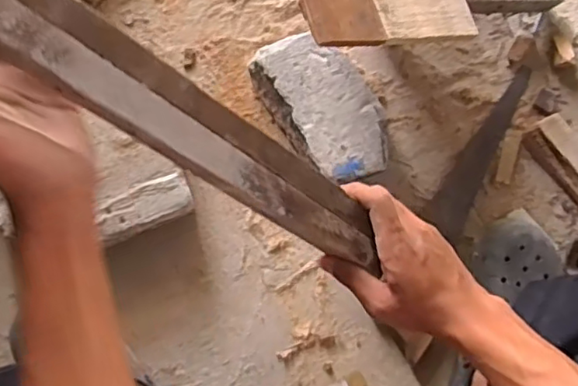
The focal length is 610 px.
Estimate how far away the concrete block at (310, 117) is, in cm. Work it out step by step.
Edges: (280, 39), (373, 177)
True span ~ 21.9 cm
Apparent span = sqrt((373 - 280)**2 + (177 - 39)**2) = 166 px
Depth = focal length * true span / apparent span = 610 * 21.9 / 166 = 80.5 cm
